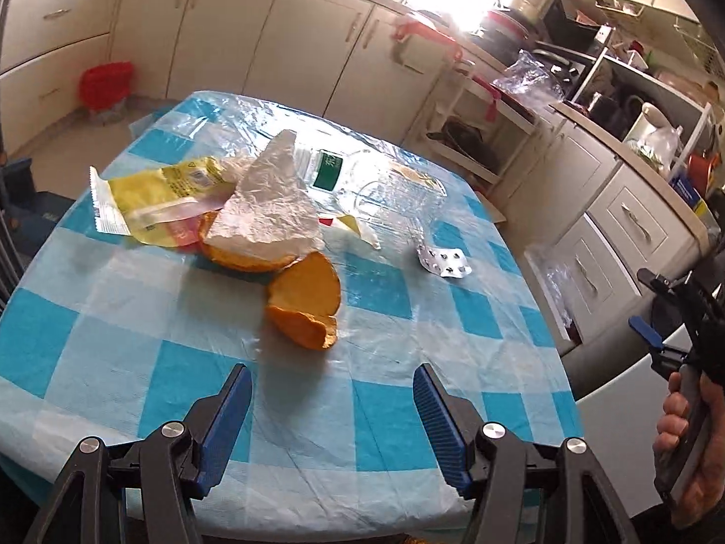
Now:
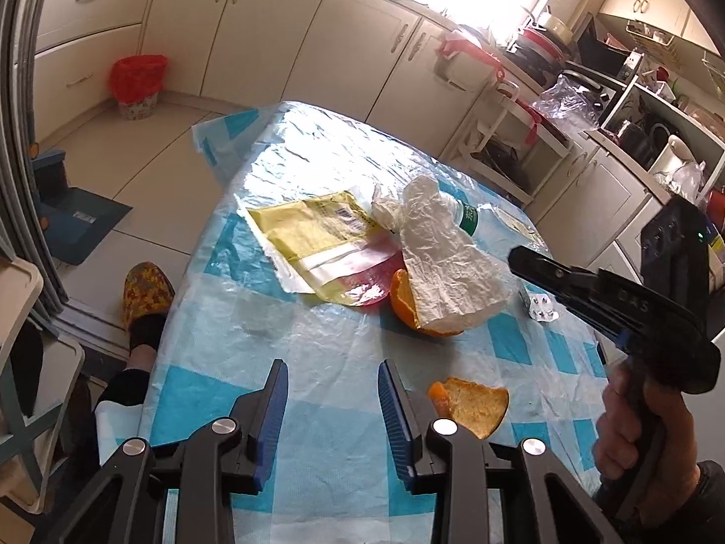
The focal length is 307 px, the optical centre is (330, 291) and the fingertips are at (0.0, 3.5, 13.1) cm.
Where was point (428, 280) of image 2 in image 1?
[240, 214]
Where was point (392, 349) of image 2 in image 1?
[194, 284]
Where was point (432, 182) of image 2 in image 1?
[293, 136]
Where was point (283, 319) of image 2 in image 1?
[103, 256]
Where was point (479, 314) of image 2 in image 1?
[283, 245]
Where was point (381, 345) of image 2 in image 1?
[182, 279]
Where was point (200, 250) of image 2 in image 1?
[66, 213]
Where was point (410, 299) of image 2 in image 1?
[209, 227]
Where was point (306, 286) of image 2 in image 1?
[125, 230]
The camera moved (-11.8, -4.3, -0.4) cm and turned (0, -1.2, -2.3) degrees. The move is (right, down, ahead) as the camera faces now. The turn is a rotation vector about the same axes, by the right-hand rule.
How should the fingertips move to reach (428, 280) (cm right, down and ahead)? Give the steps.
In image 1: (240, 214)
Lens distortion: small
Without the rotation = (240, 214) rotated by (0, 1.2, 2.3) degrees = (250, 211)
Parallax in x = 250 − 428 = -178 px
Pixels from centre = 250 − 330 = -80 px
Depth = (focal length × move right − pixels from centre × move ahead) ÷ parallax = (307 × (-11.8) − (-80) × (-0.4)) ÷ (-178) = (-3622.6 − 32) ÷ (-178) = -3654.6 ÷ (-178) = 20.5 cm
Right of the camera ≈ 6.8 cm
Down from the camera ≈ -0.7 cm
From the fingertips = (right, down, depth) − fingertips = (6.8, -0.7, 20.5) − (0.0, 3.5, 13.1) = (6.8, -4.2, 7.4) cm
Between the fingers? no
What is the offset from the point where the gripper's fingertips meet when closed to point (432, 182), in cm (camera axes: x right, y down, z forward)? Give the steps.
In image 1: (293, 136)
Lens distortion: too large to triangulate
Depth by eye ≈ 24.8 cm
Right of the camera ≈ 9.0 cm
Down from the camera ≈ -9.5 cm
From the fingertips = (right, down, depth) − fingertips = (9.0, -9.5, 24.8) − (0.0, 3.5, 13.1) = (9.0, -13.0, 11.7) cm
Between the fingers? no
